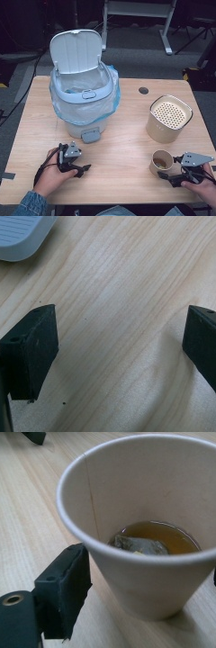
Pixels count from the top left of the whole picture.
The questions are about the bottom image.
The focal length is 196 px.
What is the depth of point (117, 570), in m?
0.056
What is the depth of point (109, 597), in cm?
13.0
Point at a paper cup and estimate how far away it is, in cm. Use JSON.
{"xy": [157, 522], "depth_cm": 11.5}
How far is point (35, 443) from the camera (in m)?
0.267
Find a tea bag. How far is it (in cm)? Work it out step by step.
Position in the image: (139, 544)
Edge pixels: (114, 542), (167, 550)
Span in the image = √((167 − 114)² + (550 − 542)²) = 54 px
Real span ≈ 3.0 cm
Depth = focal length × real span ÷ span in the image = 196 × 3.0 ÷ 54 = 10.9 cm
